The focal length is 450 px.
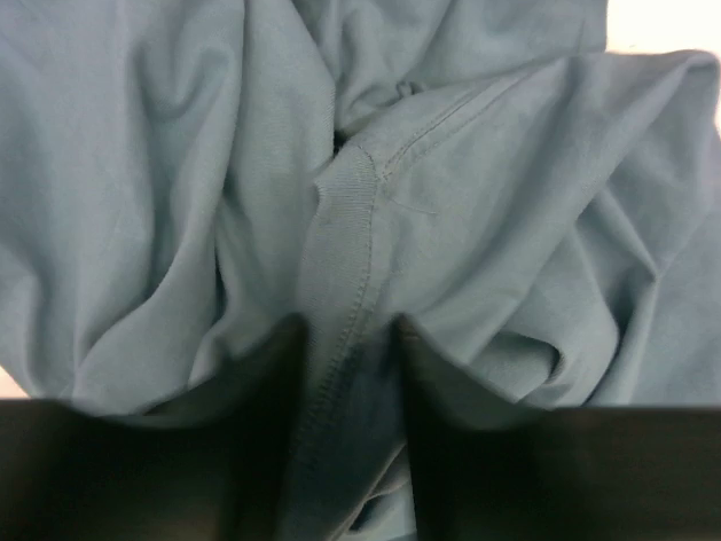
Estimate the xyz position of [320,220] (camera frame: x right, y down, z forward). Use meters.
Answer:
(-0.012, -0.015, 0.134)

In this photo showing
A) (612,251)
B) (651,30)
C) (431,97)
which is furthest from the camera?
(651,30)

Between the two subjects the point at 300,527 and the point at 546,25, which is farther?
the point at 546,25

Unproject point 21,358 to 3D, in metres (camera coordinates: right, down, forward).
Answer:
(-0.121, 0.031, 0.160)

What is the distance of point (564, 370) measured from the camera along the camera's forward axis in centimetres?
16.6

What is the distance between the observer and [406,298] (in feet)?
0.46

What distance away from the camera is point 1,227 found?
15.3 cm

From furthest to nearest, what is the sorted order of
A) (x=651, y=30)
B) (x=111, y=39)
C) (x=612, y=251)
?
(x=651, y=30), (x=612, y=251), (x=111, y=39)

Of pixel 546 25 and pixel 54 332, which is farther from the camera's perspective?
pixel 546 25

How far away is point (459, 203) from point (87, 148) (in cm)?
11.8

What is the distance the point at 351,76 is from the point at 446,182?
0.160ft

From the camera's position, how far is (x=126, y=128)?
0.416 feet

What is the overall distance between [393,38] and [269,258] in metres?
0.09

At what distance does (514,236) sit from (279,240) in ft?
0.26

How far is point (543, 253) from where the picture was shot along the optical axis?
0.502ft

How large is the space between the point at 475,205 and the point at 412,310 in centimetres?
4.2

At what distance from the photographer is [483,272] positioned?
150 millimetres

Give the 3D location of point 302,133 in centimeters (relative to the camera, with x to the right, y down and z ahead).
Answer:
(-1.8, -4.2, 13.9)

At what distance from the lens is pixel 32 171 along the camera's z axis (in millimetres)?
150

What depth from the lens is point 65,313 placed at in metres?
0.16

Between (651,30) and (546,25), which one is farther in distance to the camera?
(651,30)

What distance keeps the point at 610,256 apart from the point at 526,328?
49 millimetres

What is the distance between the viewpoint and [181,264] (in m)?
0.13
